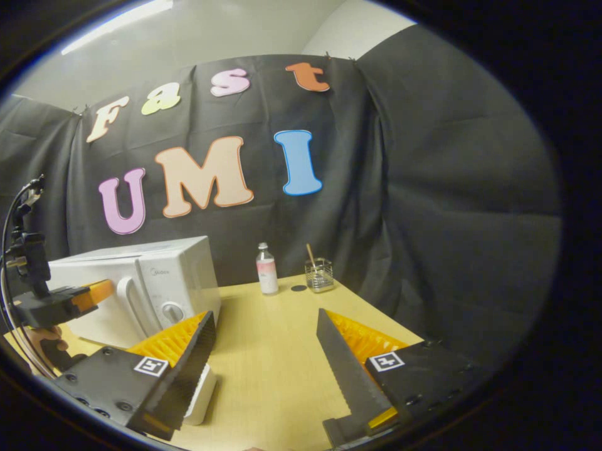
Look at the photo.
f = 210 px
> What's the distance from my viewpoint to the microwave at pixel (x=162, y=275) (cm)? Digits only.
25.7
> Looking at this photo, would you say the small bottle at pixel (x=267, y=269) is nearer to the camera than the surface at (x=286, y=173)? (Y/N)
Y
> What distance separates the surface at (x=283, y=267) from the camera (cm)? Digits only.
77.8
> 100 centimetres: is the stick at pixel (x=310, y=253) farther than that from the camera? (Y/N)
N
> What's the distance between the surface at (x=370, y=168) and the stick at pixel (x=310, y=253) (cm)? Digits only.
48.6
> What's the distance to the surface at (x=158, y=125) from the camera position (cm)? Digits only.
62.8
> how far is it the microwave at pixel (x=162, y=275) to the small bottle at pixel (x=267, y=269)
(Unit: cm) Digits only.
38.5
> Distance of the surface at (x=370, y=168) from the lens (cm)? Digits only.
81.1
